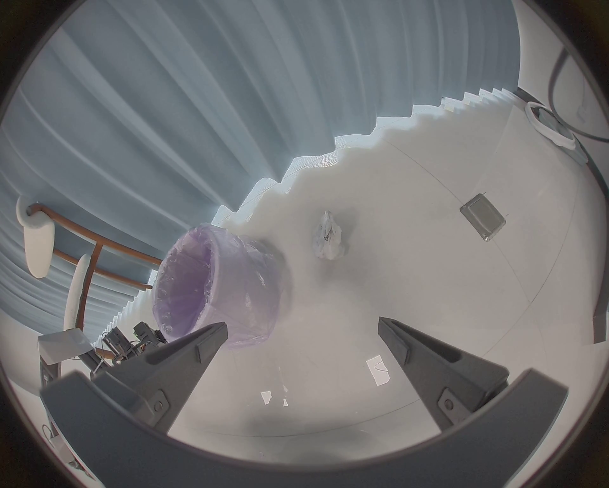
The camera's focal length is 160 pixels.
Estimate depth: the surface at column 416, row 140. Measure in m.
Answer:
~0.479 meters
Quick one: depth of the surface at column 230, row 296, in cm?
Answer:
~23.8 centimeters
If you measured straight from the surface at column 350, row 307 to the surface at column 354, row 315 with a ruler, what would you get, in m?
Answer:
~0.020 meters
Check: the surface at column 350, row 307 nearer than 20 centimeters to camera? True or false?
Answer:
False
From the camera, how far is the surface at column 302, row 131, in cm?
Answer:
~50.1 centimeters
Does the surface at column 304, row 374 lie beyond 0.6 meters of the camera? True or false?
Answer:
False
